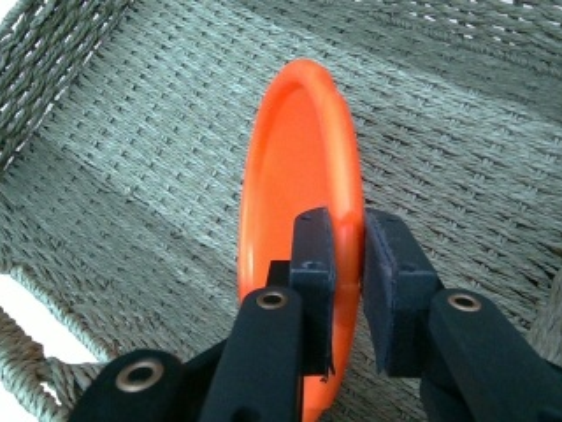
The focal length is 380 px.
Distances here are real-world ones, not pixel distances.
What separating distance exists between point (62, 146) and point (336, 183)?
0.957ft

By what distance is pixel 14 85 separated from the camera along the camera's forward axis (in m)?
0.295

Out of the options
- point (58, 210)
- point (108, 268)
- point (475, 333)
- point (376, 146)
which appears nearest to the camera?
point (475, 333)

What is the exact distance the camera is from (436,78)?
0.232 meters

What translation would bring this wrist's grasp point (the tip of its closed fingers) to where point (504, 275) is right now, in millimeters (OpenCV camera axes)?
(101, 27, 81)

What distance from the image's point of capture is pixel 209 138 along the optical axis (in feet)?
0.904

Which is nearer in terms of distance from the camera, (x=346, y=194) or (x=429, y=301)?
(x=429, y=301)

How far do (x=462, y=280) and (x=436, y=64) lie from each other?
13.6 cm

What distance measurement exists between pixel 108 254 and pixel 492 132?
0.262m

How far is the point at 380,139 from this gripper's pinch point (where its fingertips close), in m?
0.141

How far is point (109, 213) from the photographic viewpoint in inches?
11.16

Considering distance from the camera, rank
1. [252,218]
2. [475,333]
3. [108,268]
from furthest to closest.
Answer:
1. [108,268]
2. [252,218]
3. [475,333]

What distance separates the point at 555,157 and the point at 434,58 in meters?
0.094

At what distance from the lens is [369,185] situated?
229 millimetres

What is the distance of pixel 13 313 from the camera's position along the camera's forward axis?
294mm

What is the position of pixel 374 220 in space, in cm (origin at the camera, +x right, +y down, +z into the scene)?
(2.3, 0.2, 9.4)

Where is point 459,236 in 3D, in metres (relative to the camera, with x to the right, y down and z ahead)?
(0.098, 0.014, 0.204)

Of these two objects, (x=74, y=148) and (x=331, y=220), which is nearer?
(x=331, y=220)

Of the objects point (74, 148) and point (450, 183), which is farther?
point (74, 148)

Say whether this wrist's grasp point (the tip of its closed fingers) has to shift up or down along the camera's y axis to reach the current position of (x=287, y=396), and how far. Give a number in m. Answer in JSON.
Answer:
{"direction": "down", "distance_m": 0.017}

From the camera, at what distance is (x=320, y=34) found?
269 mm

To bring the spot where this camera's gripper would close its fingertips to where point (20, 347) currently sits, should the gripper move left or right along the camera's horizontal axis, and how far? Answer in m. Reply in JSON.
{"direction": "left", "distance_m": 0.108}

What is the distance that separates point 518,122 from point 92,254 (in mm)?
290

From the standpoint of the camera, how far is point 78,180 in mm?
303

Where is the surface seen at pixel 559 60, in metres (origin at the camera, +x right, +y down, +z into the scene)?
(0.155, -0.084, 0.201)

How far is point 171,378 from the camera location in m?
0.056

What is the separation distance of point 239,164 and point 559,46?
0.198 meters
